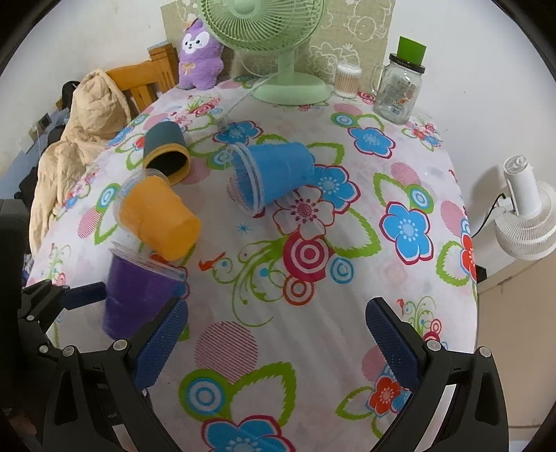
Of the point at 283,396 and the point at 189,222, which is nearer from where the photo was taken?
the point at 283,396

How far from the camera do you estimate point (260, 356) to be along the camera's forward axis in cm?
16.6

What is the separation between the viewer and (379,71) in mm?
351

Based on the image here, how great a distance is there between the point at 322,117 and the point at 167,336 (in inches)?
15.17

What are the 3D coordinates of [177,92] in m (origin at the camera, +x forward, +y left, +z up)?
(0.431, 0.266, 0.391)

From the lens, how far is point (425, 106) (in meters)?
0.37

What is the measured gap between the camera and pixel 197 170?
27.2 cm

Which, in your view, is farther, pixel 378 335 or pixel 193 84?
pixel 193 84

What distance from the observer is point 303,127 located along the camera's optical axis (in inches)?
12.44

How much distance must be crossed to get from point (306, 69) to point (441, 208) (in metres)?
0.45

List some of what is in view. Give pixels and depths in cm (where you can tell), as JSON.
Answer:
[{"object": "beige jacket", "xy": [83, 138]}, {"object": "green lid", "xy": [411, 51]}, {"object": "purple plush toy", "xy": [200, 56]}, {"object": "white fan", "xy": [524, 215]}, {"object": "cotton swab box", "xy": [347, 81], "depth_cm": 34.5}, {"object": "green fan", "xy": [278, 45]}]

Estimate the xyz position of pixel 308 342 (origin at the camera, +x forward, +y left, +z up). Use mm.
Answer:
(171, -28, -92)

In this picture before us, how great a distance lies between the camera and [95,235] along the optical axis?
228mm

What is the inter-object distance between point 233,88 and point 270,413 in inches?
23.05

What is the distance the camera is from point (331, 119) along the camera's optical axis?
33.0cm

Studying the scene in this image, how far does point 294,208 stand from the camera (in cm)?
23.8

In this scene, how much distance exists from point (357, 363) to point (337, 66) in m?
0.51

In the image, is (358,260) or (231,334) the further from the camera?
(358,260)
